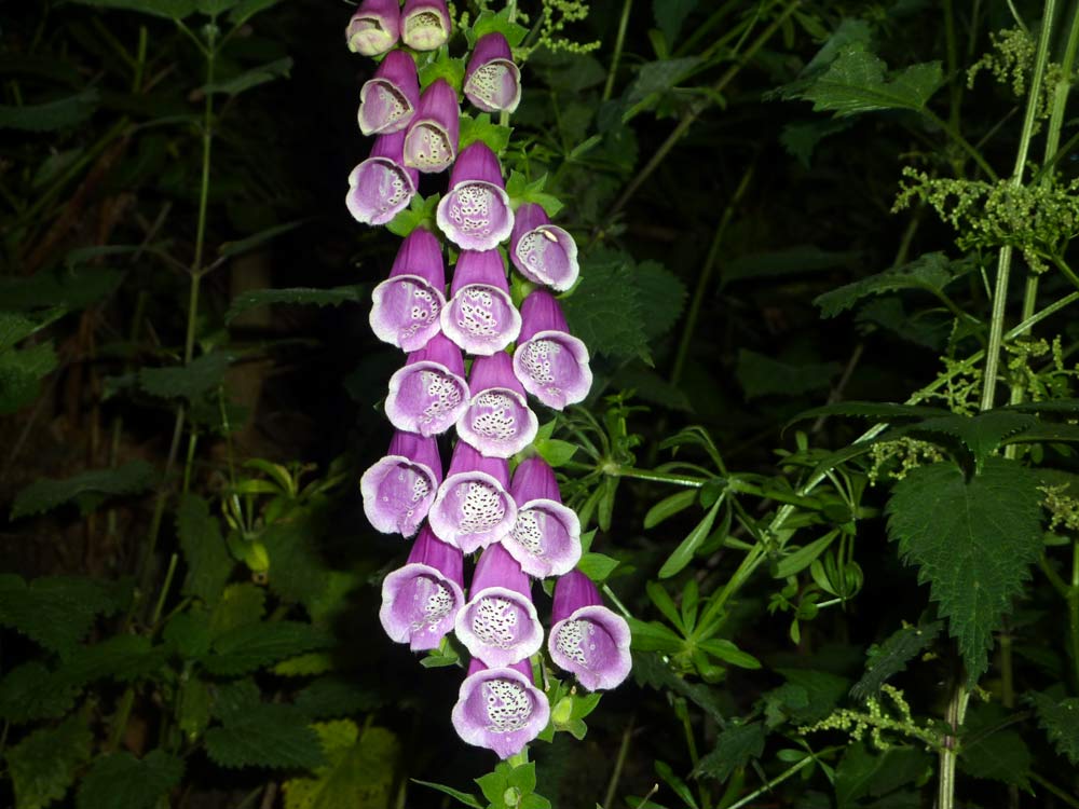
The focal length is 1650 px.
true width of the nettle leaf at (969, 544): 1.9 in
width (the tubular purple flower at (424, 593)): 1.2 in
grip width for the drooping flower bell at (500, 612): 1.1 in
